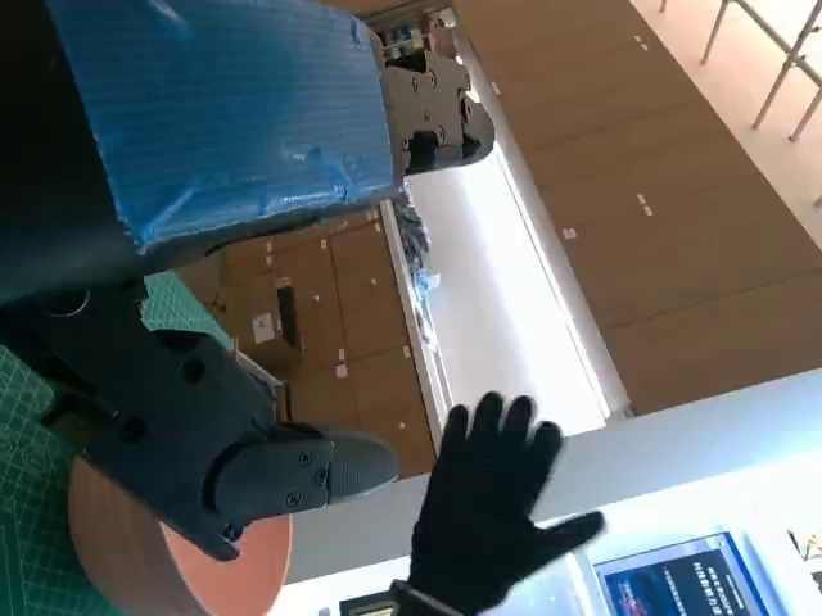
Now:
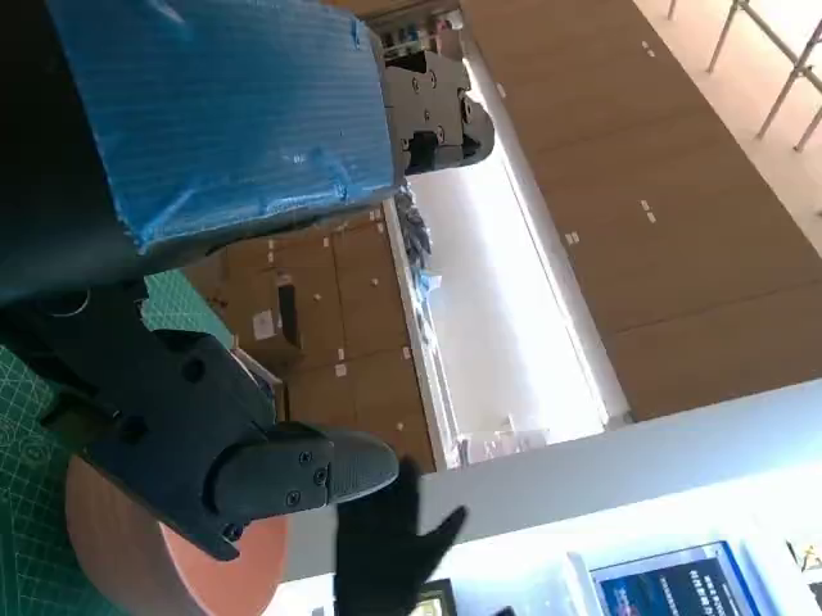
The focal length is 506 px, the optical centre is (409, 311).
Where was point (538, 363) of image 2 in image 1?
[539, 359]
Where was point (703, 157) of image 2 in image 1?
[698, 149]
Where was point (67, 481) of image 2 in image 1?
[70, 488]
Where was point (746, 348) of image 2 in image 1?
[746, 339]
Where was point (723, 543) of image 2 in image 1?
[726, 534]
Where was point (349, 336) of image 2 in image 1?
[349, 337]
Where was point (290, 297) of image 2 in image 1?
[290, 299]
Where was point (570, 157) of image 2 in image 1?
[566, 152]
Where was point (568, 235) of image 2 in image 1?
[565, 230]
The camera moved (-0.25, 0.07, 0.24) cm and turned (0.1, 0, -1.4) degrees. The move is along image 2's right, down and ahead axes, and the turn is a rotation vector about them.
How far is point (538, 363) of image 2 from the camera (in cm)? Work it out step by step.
In image 1: (539, 359)
Lens distortion: small
Without the rotation = (539, 359) rotated by (-0.1, 0, 1.4) degrees = (538, 363)
Shift in x = 538 - 538 = 0 px, too small to triangulate
Depth ≈ 207.8 cm
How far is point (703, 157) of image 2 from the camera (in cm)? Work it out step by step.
In image 1: (698, 149)
Lens distortion: small
Without the rotation = (698, 149) rotated by (-0.1, 0, 1.4) degrees = (702, 157)
Shift in x = 702 - 703 = -1 px, too small to triangulate
Depth ≈ 201.2 cm
